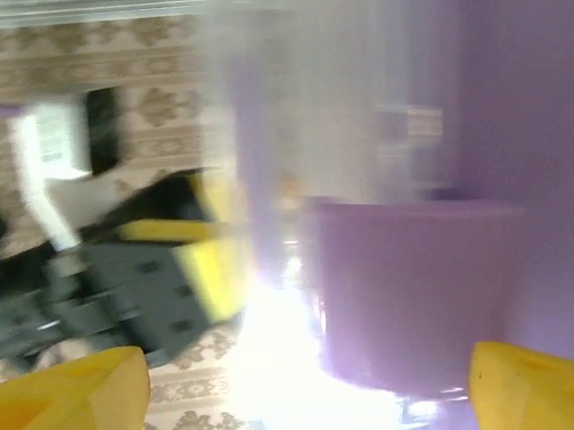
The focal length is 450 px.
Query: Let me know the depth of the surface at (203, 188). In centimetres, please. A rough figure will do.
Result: About 25 centimetres.
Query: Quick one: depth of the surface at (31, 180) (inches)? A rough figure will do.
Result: Looks like 8 inches.
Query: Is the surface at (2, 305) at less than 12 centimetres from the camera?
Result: No.
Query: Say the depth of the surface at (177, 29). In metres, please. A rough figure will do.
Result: I'd estimate 0.75 metres.
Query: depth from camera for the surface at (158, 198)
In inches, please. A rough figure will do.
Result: Maybe 10 inches.
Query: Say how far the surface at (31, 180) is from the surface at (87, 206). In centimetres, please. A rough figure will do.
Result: It's about 3 centimetres.
